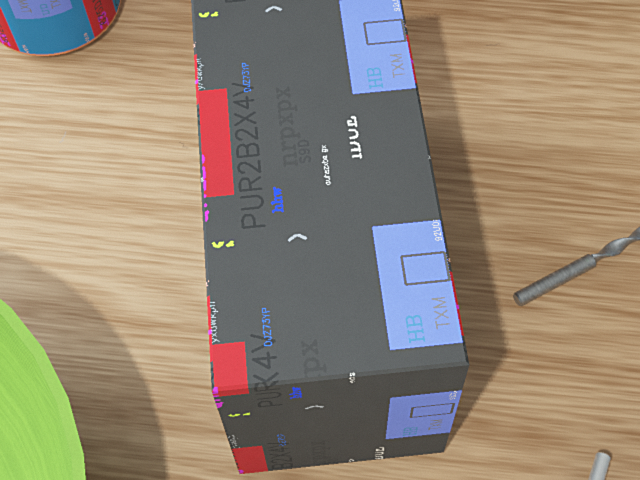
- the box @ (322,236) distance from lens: 26 cm
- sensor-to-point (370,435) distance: 28 cm
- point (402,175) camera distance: 27 cm
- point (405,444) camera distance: 29 cm
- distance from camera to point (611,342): 32 cm
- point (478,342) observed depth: 32 cm
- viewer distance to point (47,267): 34 cm
